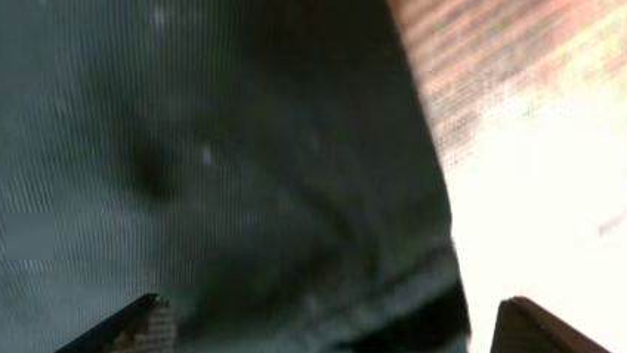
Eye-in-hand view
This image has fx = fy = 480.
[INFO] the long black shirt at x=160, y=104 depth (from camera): 11 cm
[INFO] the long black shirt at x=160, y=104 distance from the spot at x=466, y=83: 7 cm
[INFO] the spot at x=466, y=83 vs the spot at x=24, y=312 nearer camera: the spot at x=466, y=83
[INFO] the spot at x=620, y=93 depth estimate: 11 cm
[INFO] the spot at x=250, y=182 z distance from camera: 12 cm
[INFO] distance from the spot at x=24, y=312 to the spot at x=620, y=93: 18 cm
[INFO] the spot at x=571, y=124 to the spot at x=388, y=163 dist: 5 cm
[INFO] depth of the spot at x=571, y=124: 11 cm
